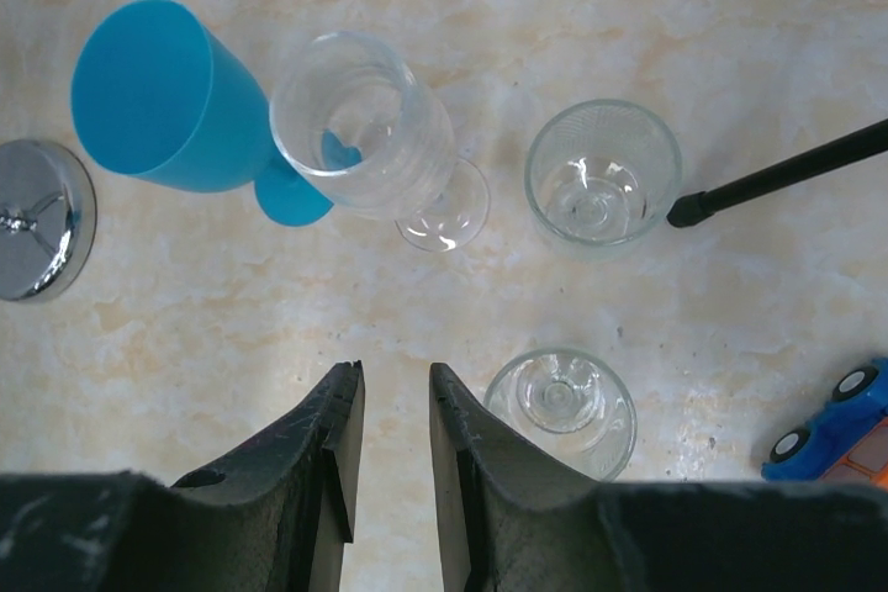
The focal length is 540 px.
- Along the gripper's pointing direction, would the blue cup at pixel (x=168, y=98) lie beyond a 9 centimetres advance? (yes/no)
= Yes.
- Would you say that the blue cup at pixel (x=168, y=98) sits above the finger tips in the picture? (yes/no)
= Yes.
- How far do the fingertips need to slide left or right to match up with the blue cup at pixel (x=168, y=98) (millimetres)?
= left 127
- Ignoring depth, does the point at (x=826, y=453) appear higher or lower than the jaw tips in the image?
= Lower.
